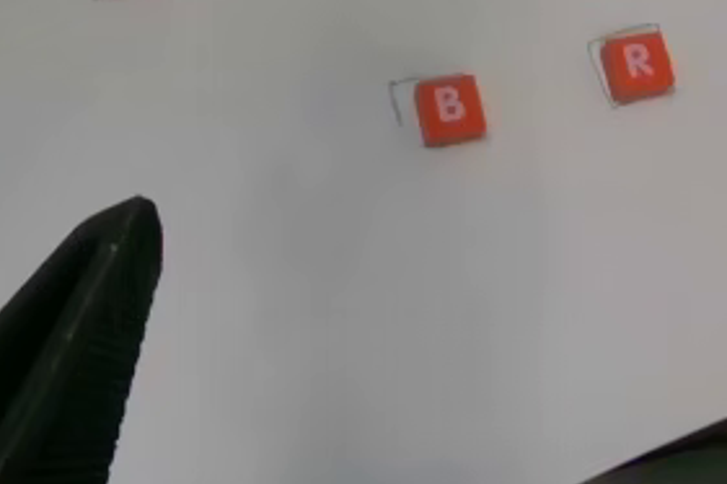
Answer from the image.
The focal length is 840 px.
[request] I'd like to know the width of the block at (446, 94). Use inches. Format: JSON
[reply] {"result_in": 1.3}
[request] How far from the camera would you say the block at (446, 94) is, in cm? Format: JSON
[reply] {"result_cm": 41.4}
